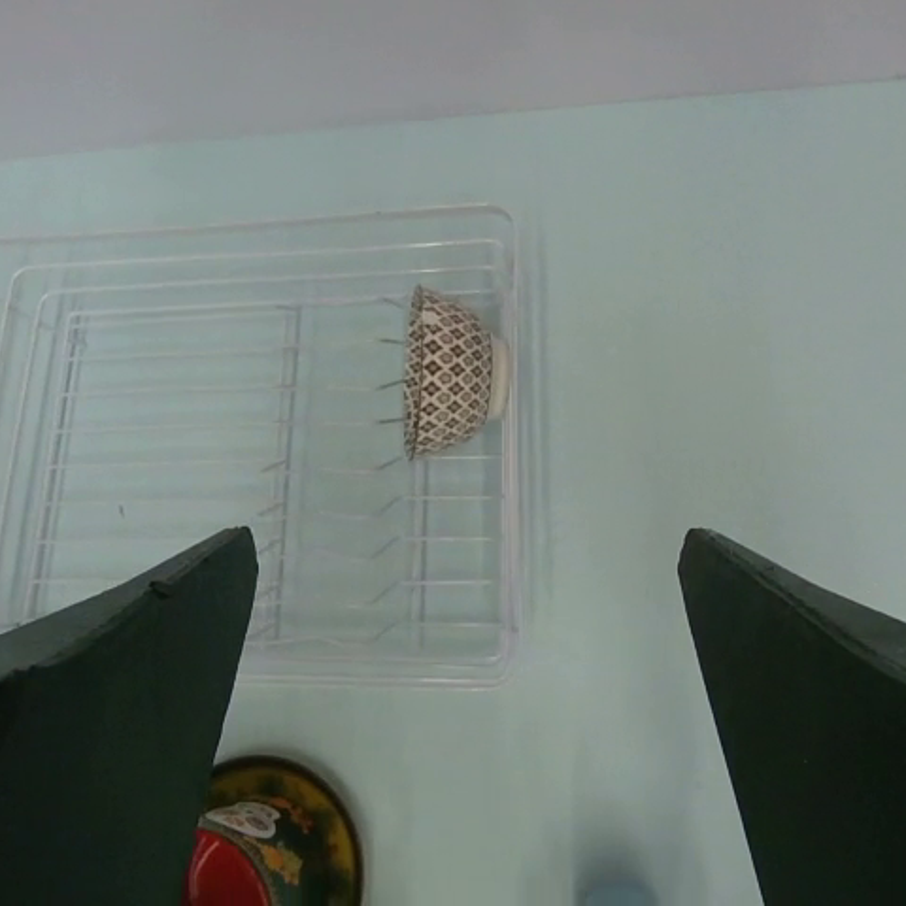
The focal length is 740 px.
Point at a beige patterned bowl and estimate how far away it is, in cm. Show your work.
Pixel: (450, 370)
Edges: (455, 301), (455, 444)
Size in pixels = 444 - 301 = 143 px
Real size ~ 9.3 cm
Depth = focal length * real size / size in pixels = 740 * 9.3 / 143 = 48.1 cm
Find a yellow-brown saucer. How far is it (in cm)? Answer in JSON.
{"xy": [299, 831], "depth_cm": 46.4}
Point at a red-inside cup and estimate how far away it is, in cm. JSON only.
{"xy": [240, 878], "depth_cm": 39.2}
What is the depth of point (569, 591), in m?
0.525
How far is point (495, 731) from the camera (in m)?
0.507
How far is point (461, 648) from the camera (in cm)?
52.4
